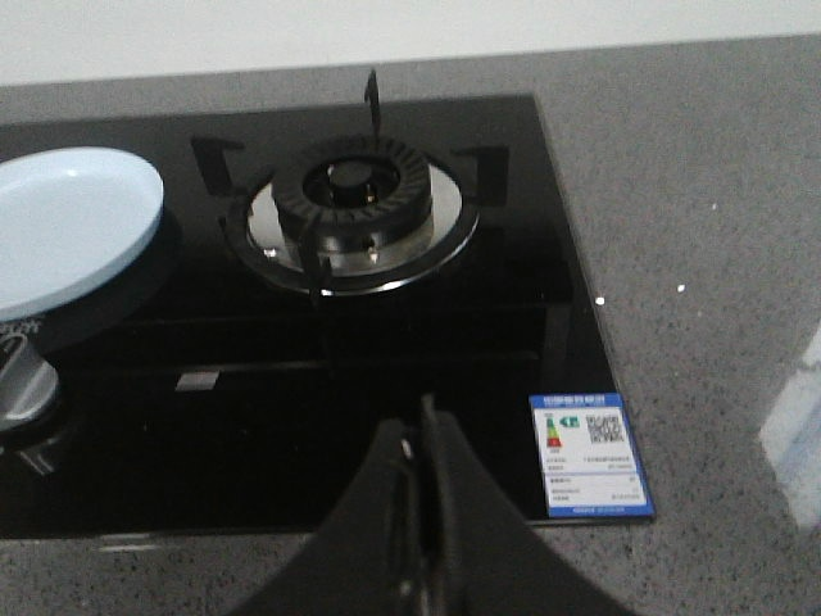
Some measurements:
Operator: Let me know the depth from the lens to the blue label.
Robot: 30.7 cm
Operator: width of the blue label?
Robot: 4.6 cm
